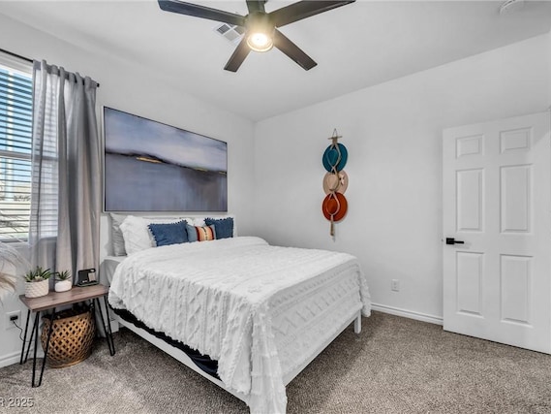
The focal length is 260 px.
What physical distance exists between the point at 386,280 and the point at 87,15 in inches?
149

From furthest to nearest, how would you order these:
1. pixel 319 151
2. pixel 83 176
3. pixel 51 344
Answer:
pixel 319 151
pixel 83 176
pixel 51 344

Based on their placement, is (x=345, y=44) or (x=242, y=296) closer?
(x=242, y=296)

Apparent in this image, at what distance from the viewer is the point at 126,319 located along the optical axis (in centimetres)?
238

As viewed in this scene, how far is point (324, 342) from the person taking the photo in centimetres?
191

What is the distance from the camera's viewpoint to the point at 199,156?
3583 mm

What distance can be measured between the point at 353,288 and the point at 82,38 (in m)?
3.33

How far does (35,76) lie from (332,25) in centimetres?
246

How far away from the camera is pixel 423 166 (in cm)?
282

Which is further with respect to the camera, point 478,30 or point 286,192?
point 286,192

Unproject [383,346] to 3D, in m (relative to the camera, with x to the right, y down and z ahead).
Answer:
(0.96, 1.23, 2.28)

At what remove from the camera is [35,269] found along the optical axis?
2241mm

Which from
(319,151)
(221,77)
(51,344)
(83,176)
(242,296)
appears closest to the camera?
(242,296)

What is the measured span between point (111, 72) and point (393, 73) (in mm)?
2990

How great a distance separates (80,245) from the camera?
2.41 m

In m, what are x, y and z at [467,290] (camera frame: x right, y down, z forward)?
(1.84, 0.80, 2.43)

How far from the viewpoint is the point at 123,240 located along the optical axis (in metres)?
2.74

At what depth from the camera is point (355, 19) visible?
82.9 inches

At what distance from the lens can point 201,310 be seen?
166 cm

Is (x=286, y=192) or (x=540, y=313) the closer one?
(x=540, y=313)

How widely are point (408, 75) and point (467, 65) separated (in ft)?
1.83

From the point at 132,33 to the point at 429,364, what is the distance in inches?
145

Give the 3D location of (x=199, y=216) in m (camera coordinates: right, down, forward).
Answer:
(-0.98, 0.13, 3.53)
